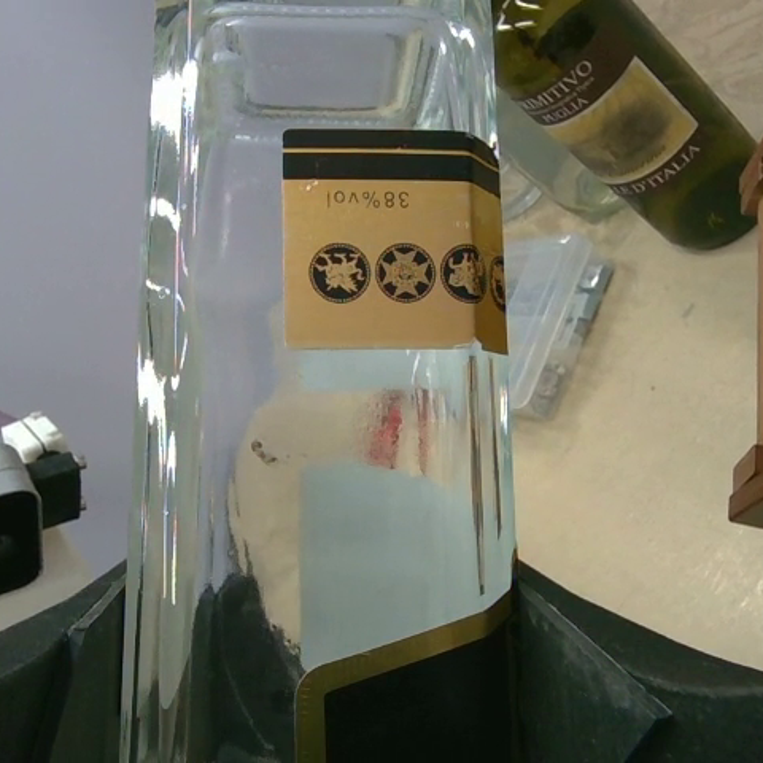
If the camera moved only as far as the label located at 390,191 is away, would it still fall short of the bottle located at 596,75?
1. no
2. yes
2. yes
Mirror the photo across its vertical centre line. From the label located at 390,191, which way is the bottle located at 596,75 now, right or left?
1. left
2. right
1. left
A robot ignoring depth compares the image sizes of the bottle located at 596,75 and the label located at 390,191. Would it underestimate or overestimate the true size of the bottle located at 596,75 relative to the label located at 390,191?
1. overestimate
2. underestimate
2. underestimate
If the label located at 390,191 tows the bottle located at 596,75 behind it, which way is the pair heading in the image, right or left?
1. left
2. right
1. left
